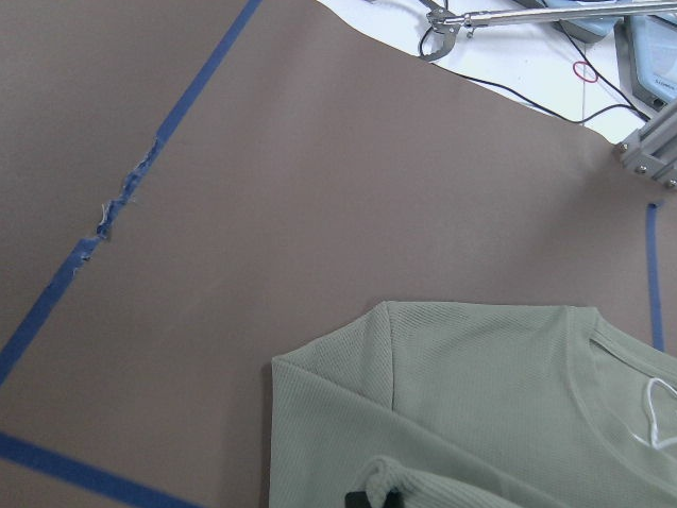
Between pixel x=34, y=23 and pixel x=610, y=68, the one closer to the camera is pixel x=34, y=23.
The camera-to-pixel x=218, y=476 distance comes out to 25.5 cm.
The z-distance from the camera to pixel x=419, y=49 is 63.9 cm.
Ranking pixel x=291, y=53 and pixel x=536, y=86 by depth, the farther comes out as pixel x=536, y=86.
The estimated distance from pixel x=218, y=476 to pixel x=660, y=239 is 40.8 cm.
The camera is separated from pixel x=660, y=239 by 43.2 cm.
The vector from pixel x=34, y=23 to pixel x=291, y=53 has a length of 19.2 cm.
